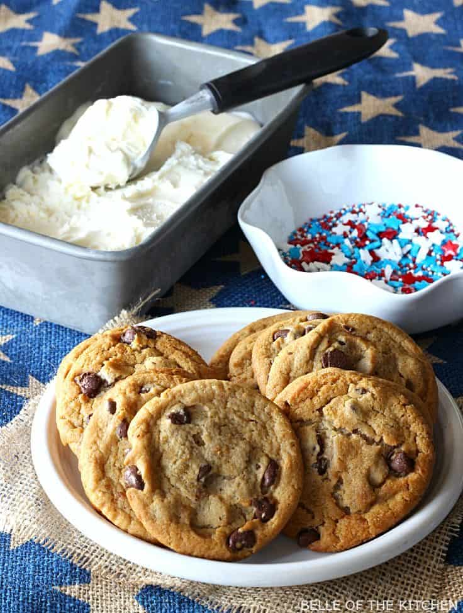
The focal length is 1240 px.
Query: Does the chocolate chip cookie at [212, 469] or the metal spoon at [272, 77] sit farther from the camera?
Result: metal spoon
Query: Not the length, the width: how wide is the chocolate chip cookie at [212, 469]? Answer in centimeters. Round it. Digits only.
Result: 8
